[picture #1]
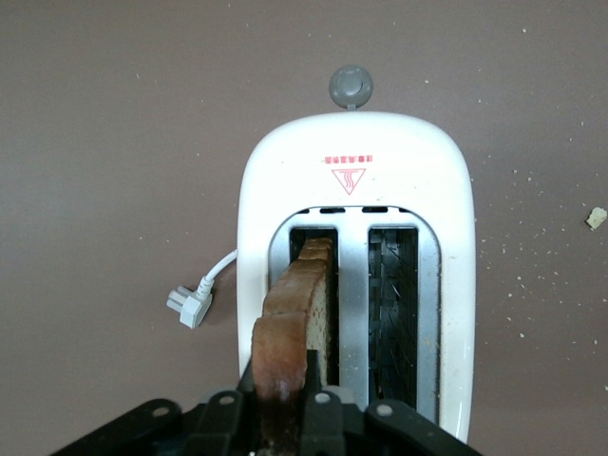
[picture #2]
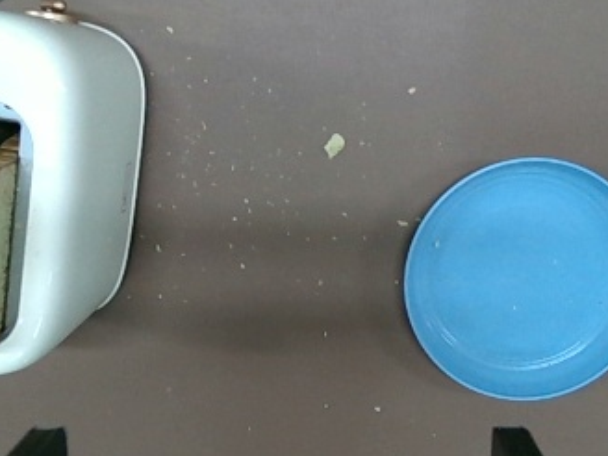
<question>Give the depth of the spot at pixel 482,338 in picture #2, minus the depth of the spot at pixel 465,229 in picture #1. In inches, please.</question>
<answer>16.1 in</answer>
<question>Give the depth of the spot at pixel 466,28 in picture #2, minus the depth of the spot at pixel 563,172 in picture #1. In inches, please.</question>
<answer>8.8 in</answer>
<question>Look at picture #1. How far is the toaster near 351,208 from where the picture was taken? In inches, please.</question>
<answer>Approx. 7.6 in</answer>
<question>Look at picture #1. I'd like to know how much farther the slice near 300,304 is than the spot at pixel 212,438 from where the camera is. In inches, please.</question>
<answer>Approx. 2.3 in</answer>
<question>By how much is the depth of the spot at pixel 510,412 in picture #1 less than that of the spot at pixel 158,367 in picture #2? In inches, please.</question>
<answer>10.7 in</answer>
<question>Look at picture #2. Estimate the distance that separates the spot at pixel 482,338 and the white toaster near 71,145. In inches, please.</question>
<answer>Approx. 14.2 in</answer>
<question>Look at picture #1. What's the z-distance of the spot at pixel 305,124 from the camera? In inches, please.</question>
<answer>Approx. 7.6 in</answer>
